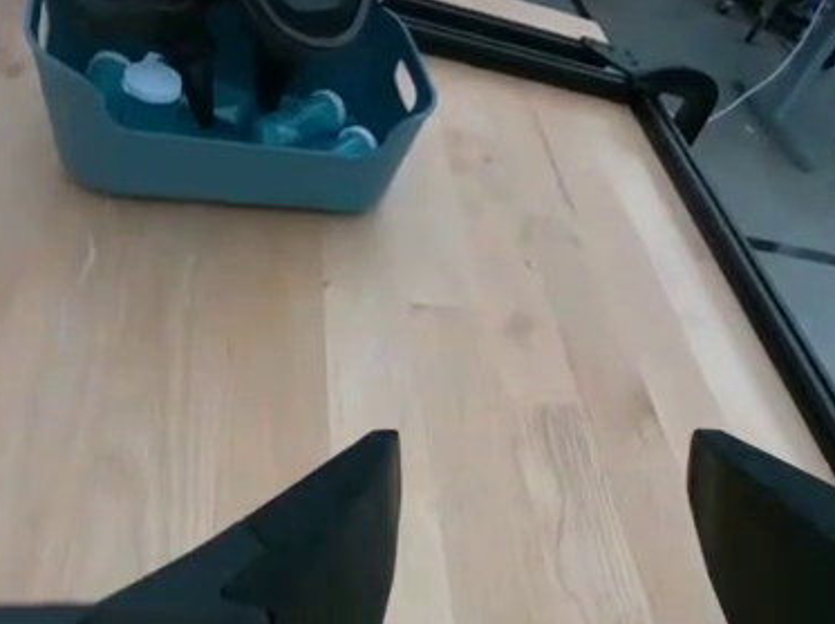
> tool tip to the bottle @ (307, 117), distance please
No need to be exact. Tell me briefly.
I'd put it at 39 cm.
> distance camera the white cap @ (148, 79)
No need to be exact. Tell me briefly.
It's 36 cm away.
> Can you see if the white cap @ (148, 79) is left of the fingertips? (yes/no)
Yes.
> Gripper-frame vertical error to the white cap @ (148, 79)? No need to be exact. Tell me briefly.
Move the gripper 5 cm up.
